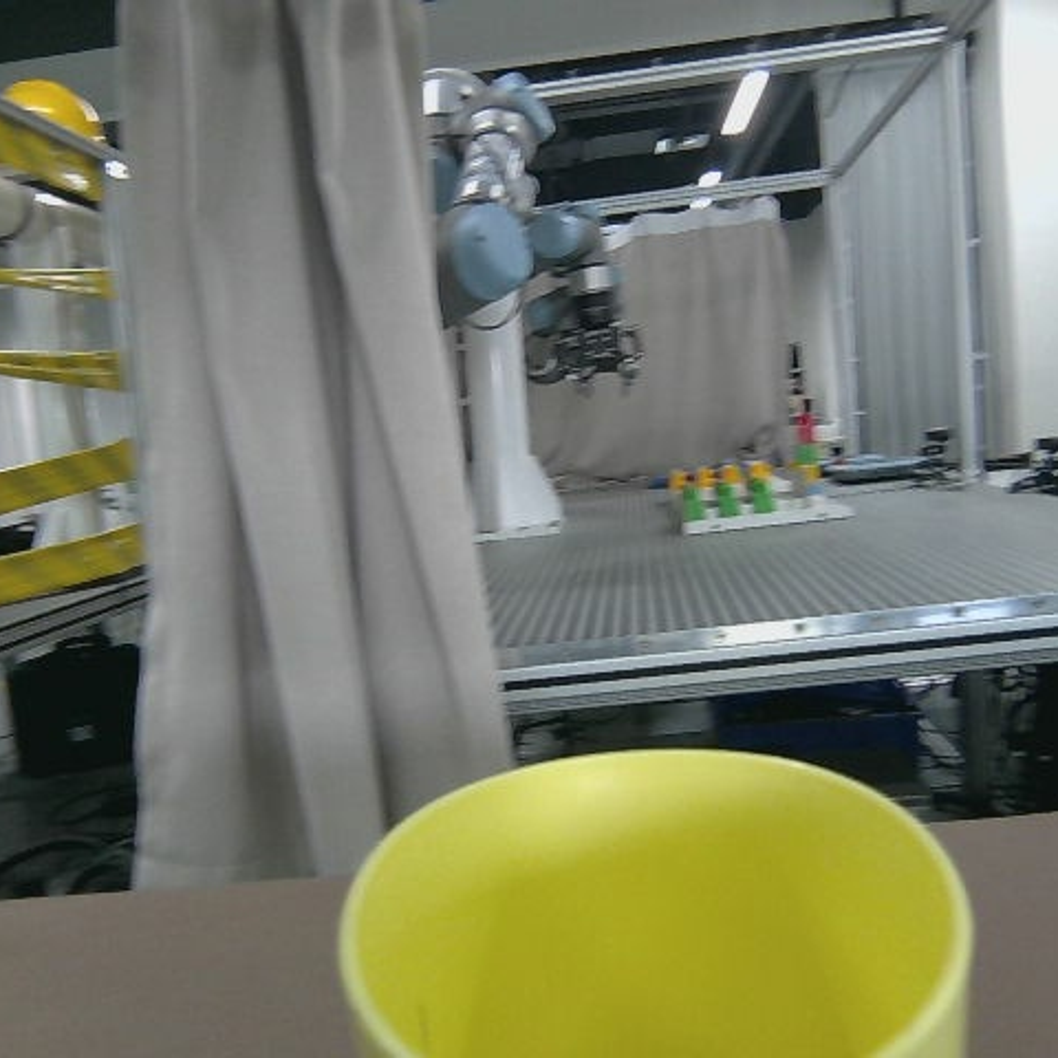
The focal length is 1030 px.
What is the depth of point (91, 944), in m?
0.438
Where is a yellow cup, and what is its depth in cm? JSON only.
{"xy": [662, 902], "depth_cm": 15.6}
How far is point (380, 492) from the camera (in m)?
1.000
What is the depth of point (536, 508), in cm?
219.1
